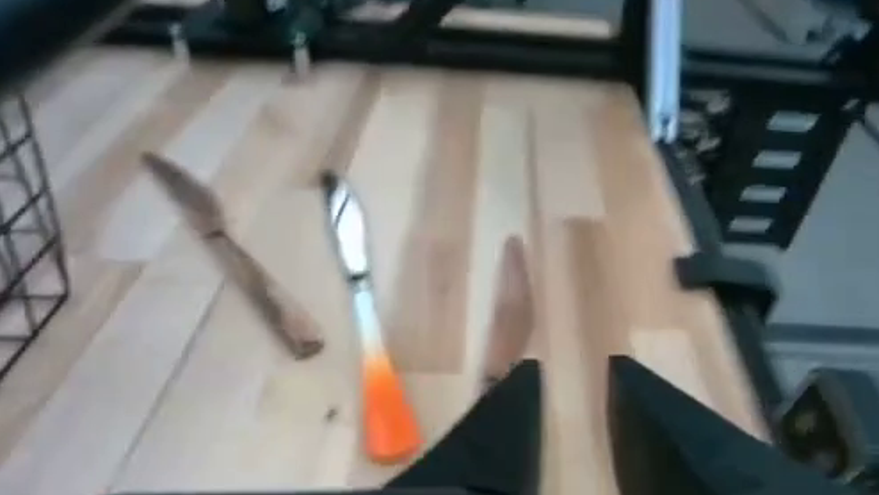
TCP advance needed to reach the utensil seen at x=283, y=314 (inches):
7.0
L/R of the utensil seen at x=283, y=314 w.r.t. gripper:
left
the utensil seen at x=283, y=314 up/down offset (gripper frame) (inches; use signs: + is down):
2.4
